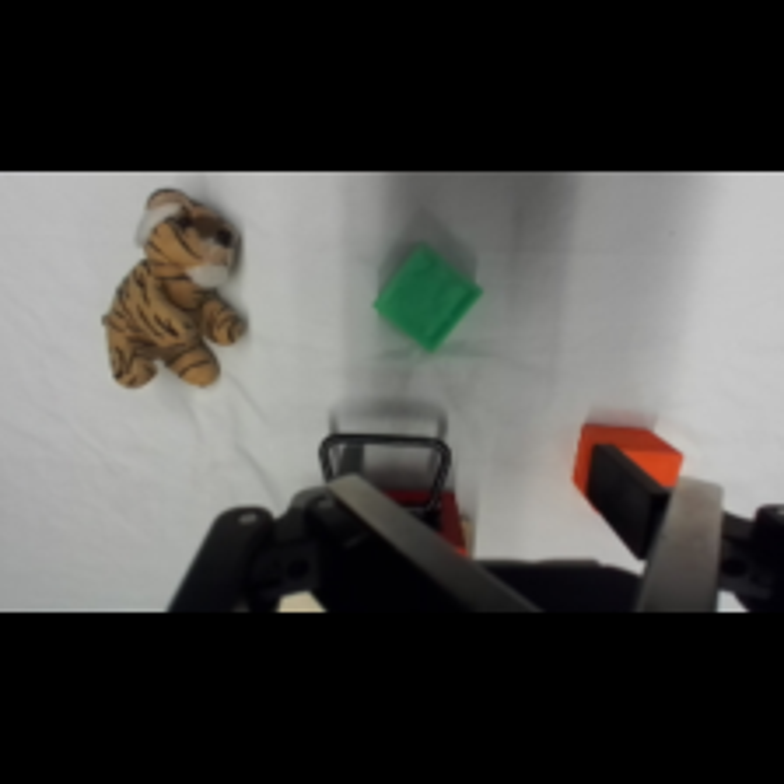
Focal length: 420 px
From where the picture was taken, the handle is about 385 millimetres away.
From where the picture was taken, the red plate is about 338 millimetres away.
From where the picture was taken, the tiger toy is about 305 millimetres away.
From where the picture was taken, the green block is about 309 millimetres away.
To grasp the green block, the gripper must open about 56 millimetres.
